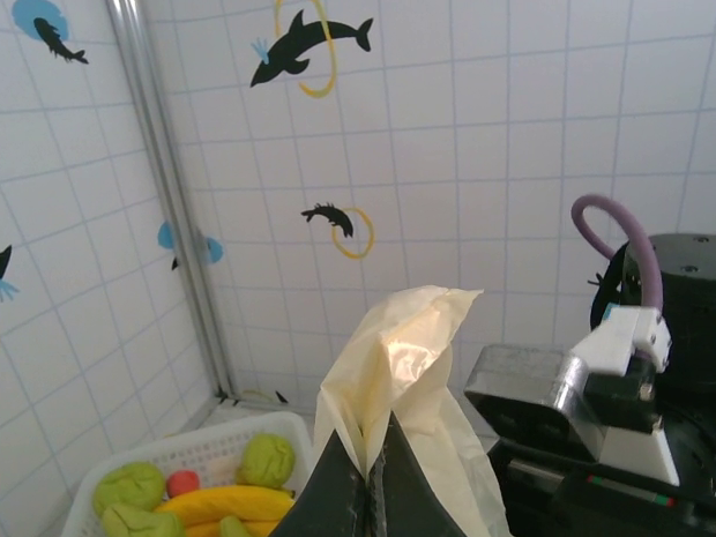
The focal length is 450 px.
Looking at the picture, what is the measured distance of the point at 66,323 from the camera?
572 millimetres

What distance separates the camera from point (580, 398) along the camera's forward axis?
0.473 feet

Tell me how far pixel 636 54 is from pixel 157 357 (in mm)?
774

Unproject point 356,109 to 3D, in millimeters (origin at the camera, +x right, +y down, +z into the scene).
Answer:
(-2, -215, 612)

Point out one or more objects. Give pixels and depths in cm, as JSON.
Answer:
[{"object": "banana", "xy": [211, 501], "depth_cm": 51.6}]

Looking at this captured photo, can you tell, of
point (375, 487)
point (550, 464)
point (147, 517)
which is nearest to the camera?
point (375, 487)

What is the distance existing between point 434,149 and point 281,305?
36.4 centimetres

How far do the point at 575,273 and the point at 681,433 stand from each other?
1.534ft

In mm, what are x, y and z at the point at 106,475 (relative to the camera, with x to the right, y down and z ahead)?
(-292, 240, 520)

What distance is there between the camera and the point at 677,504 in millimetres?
156

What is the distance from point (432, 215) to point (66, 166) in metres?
0.481

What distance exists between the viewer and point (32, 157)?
52.7cm

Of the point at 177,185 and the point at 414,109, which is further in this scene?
the point at 177,185

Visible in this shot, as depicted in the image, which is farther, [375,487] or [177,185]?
[177,185]

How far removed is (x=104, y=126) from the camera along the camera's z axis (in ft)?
2.036

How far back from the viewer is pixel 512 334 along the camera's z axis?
0.676 metres

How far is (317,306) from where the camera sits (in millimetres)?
756

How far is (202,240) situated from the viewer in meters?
0.767
